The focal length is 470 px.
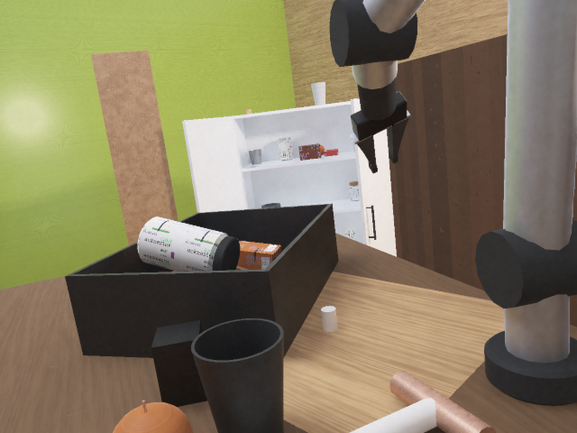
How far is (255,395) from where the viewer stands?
403mm

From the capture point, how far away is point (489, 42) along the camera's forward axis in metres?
0.964

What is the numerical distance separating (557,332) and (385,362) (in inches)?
7.44

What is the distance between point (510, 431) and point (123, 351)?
48.7 cm

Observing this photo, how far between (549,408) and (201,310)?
0.395 metres

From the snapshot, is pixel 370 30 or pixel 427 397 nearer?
pixel 427 397

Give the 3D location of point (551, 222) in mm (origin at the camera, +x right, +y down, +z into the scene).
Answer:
(235, 5, 420)

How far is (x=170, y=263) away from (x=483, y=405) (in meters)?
0.448

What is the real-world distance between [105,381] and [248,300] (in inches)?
8.32

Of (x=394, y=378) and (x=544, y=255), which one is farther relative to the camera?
(x=394, y=378)

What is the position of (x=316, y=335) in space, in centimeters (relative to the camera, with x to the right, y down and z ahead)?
(3.9, 16.3, 64.5)

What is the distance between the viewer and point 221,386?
399mm

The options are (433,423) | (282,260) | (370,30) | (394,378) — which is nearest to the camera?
(433,423)

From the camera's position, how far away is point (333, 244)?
0.916m

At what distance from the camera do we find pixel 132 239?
7.047 ft

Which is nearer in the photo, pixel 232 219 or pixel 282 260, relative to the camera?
pixel 282 260

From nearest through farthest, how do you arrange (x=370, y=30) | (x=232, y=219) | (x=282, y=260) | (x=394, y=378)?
(x=394, y=378) → (x=370, y=30) → (x=282, y=260) → (x=232, y=219)

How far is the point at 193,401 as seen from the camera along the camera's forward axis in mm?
519

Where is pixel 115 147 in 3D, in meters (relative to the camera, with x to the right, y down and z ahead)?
(-0.760, -0.304, 2.065)

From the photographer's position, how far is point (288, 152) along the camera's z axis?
8.528 feet

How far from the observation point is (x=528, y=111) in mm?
401

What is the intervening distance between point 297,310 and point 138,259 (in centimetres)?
30.7

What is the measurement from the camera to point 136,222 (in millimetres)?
2143
